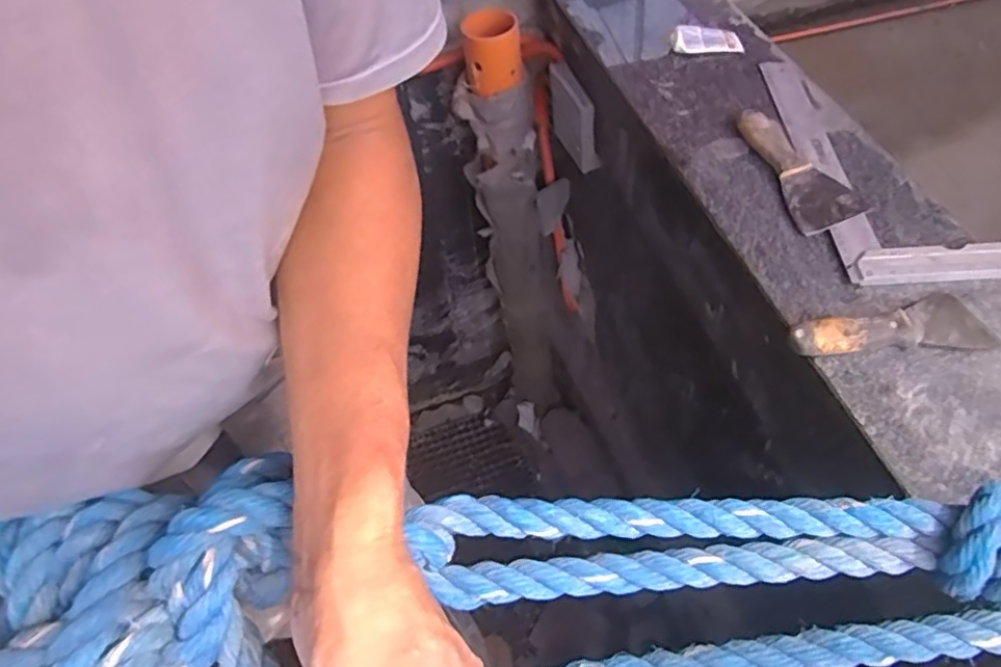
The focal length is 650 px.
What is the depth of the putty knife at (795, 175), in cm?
66.7
